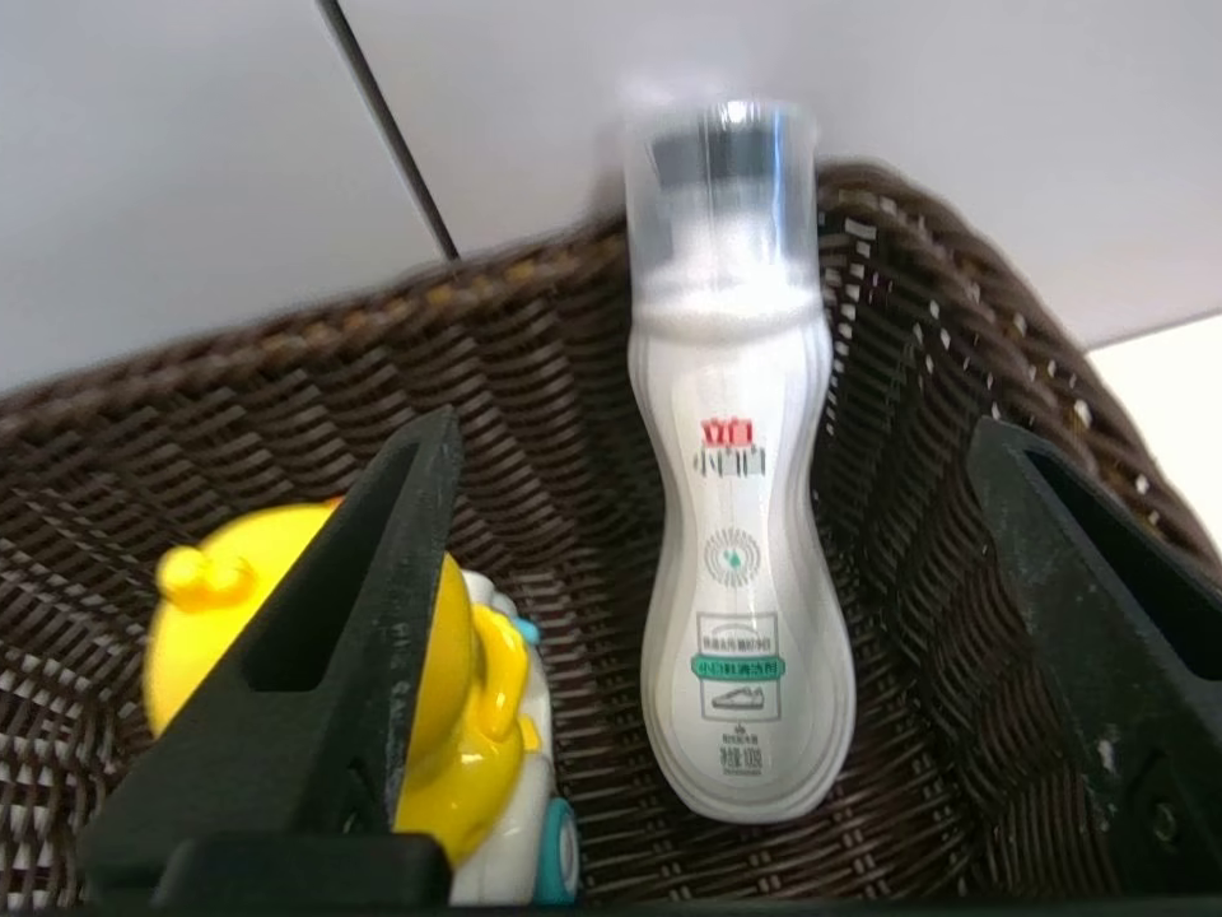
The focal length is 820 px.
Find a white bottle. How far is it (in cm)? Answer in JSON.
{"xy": [749, 660], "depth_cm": 17.3}
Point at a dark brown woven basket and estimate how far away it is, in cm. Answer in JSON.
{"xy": [19, 507], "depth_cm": 21.4}
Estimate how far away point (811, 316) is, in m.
0.168
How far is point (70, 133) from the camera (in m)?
0.164
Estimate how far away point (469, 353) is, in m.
0.210
